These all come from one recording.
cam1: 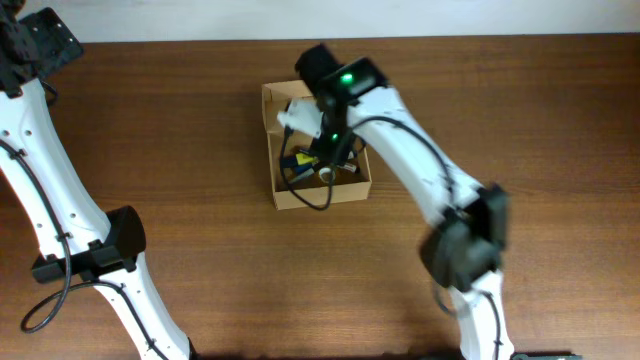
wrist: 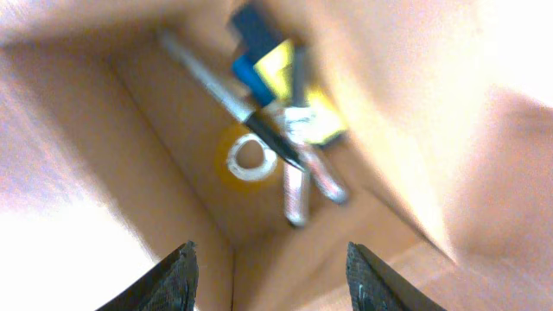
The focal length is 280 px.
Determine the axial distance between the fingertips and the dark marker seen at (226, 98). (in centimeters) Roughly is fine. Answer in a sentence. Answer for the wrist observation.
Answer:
Looking down the gripper's axis, the fingertips are behind the dark marker seen at (226, 98) by 14 centimeters.
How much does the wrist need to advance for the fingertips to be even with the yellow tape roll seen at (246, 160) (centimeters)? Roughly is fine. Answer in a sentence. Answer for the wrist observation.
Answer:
Along the gripper's pointing direction, the yellow tape roll seen at (246, 160) lies ahead of the fingertips by 14 centimeters.
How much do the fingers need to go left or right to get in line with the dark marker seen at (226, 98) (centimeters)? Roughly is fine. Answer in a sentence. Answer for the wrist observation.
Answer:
The side-to-side move that centers the gripper on the dark marker seen at (226, 98) is 4 centimeters to the left.
